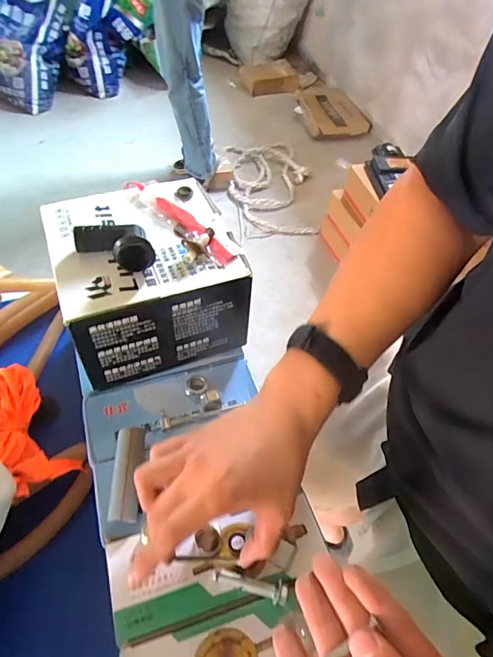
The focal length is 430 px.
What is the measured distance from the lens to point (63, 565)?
0.50 metres

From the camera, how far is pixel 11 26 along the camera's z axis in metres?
2.15

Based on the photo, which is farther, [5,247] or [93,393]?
[5,247]

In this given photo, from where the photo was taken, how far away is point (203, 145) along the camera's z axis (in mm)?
2091

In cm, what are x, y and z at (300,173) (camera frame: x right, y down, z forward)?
(30.9, -88.6, 247.6)

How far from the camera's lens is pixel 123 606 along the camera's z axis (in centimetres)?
33.5

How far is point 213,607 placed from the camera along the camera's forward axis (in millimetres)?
340

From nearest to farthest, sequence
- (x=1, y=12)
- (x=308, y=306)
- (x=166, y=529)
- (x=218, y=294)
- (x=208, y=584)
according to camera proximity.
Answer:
1. (x=166, y=529)
2. (x=208, y=584)
3. (x=218, y=294)
4. (x=308, y=306)
5. (x=1, y=12)

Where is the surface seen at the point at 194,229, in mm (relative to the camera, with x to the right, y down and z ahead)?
(-54, -103, 449)

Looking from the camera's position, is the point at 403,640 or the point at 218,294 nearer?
the point at 403,640

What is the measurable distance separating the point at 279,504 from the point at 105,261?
27.0 cm

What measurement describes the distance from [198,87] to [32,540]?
6.108 ft

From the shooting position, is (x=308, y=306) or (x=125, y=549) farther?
(x=308, y=306)

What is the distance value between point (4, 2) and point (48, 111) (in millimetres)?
539

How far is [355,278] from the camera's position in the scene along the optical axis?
354mm

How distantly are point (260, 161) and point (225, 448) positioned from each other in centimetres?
238.3

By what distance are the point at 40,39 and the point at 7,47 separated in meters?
0.17

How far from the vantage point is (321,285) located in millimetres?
1898

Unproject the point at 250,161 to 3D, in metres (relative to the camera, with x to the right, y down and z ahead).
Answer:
(0.023, -0.936, 2.421)

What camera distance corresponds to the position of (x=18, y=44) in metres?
2.21

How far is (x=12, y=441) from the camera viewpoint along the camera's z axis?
519 millimetres

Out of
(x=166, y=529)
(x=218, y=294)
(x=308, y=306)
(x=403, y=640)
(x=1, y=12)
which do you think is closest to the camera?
(x=403, y=640)

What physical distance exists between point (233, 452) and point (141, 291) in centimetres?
17.5
